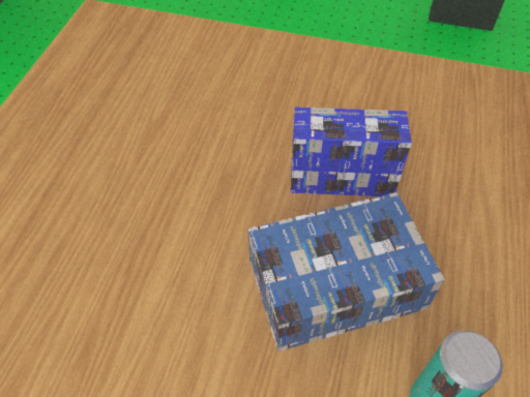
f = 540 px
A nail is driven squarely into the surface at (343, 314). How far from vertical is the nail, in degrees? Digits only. 90
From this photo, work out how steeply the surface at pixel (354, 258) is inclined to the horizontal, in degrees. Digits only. 0
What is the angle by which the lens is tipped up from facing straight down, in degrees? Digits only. 36
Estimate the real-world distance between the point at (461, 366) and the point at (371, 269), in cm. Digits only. 14.9
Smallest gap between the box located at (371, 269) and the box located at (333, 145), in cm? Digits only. 4.8
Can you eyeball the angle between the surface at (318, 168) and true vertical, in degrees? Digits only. 0
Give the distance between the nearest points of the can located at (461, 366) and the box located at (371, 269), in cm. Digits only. 7.1
